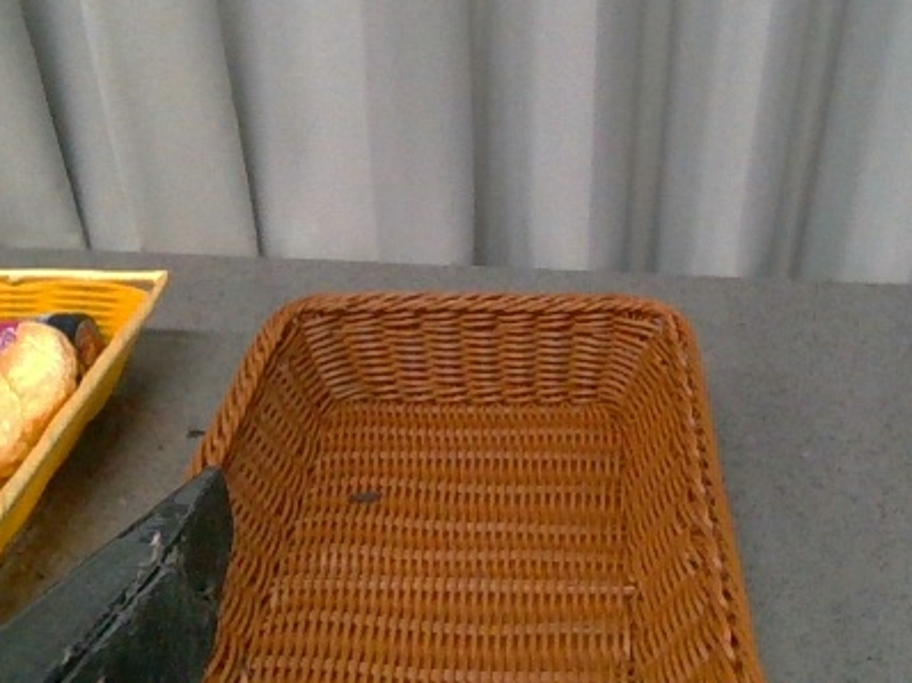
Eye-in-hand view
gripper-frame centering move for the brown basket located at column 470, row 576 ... left by 0.03 m and down by 0.26 m
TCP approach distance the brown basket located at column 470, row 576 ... 0.23 m
